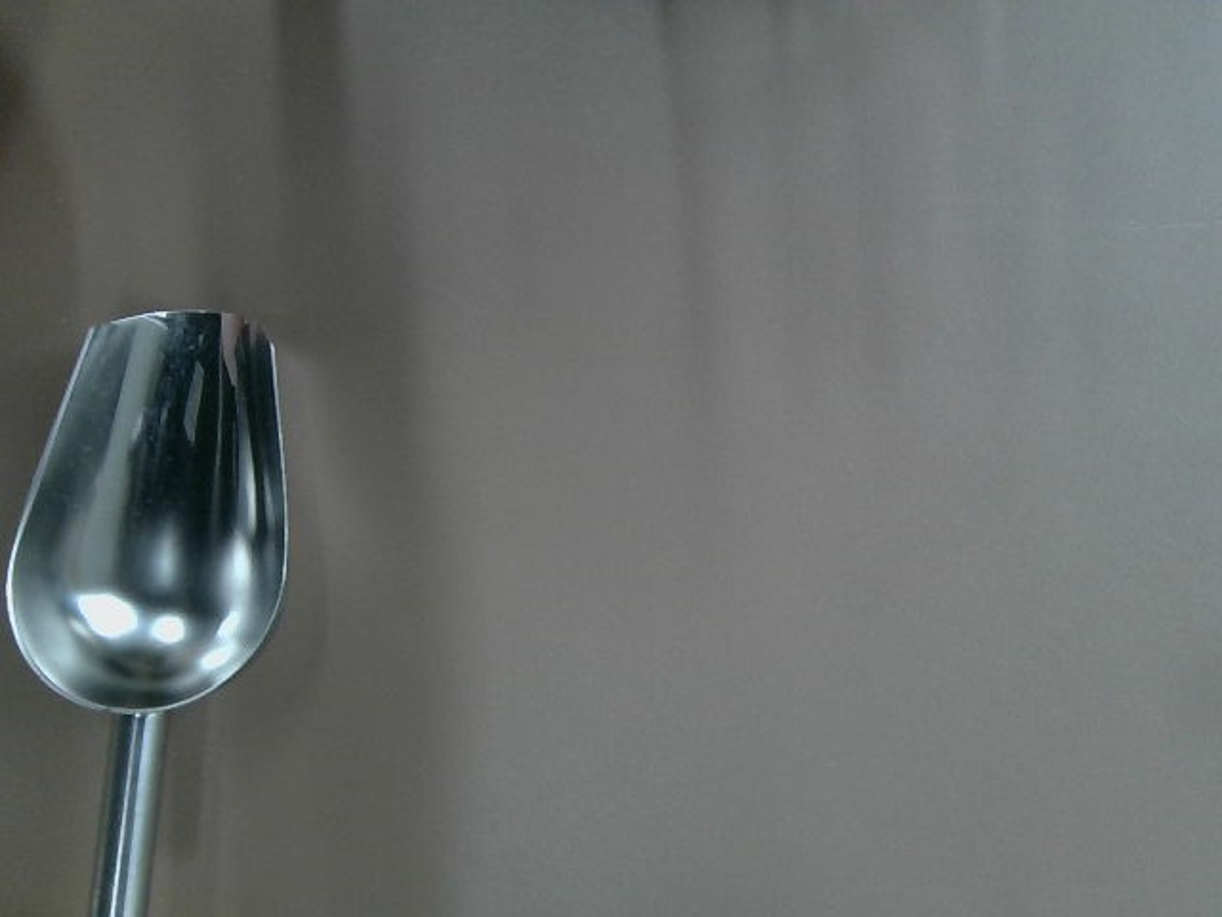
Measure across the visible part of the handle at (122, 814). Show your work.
True span ≈ 1.7 cm
Edge pixels: (103, 812), (155, 818)
Span in the image = √((155 − 103)² + (818 − 812)²) = 52 px
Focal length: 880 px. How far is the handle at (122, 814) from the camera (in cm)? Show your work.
Distance from the camera = focal length × true span ÷ span in the image = 880 × 1.7 ÷ 52 = 28.8 cm
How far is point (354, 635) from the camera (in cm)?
35.0
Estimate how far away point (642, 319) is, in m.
0.346
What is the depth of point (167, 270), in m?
0.345
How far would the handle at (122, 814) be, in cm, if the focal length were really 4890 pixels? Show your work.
Distance from the camera = focal length × true span ÷ span in the image = 4890 × 1.7 ÷ 52 = 159.9 cm
